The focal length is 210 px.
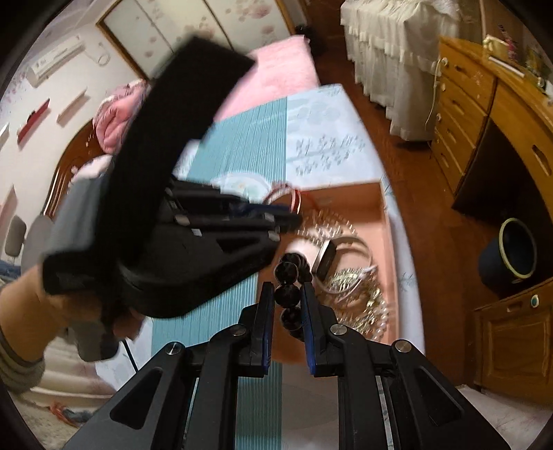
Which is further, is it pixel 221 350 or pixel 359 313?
pixel 359 313

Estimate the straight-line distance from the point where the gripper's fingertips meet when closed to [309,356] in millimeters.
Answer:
57

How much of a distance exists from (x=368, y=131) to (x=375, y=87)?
36.1 centimetres

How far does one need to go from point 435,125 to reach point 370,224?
981mm

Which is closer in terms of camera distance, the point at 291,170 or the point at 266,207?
the point at 266,207

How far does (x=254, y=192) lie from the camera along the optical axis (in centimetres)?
32.3

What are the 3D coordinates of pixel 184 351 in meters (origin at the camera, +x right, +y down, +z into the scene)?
(-0.038, 0.042, 0.065)

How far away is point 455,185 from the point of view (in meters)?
0.716

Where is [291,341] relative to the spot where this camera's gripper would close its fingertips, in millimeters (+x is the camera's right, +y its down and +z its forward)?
(5, 67, 68)

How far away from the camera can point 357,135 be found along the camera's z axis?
0.305m

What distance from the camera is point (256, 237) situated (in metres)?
0.113

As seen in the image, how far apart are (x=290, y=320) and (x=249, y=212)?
0.079 m

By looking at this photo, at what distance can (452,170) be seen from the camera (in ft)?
2.310

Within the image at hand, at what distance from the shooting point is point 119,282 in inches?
2.40

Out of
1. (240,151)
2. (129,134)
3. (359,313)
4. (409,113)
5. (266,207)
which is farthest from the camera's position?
(409,113)

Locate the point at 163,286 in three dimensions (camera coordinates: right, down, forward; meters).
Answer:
(-0.041, 0.016, 0.062)

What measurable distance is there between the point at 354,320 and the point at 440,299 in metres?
0.769

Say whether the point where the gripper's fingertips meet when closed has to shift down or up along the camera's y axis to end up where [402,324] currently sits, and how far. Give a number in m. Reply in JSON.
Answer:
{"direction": "down", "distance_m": 0.052}

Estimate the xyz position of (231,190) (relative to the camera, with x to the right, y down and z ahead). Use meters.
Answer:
(-0.092, -0.080, 0.343)

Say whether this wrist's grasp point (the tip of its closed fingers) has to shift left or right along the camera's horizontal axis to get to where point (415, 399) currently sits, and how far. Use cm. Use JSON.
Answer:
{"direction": "right", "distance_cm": 3.8}

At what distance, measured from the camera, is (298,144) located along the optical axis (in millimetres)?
338

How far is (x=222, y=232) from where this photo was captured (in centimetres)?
10.2

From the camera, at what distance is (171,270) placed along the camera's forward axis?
68 millimetres

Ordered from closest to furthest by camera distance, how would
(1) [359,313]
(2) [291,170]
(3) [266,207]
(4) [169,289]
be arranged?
(4) [169,289], (3) [266,207], (1) [359,313], (2) [291,170]

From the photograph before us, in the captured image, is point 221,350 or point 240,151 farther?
point 240,151

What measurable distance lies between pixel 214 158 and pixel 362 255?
1.157 ft

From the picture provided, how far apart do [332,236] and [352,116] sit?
248mm
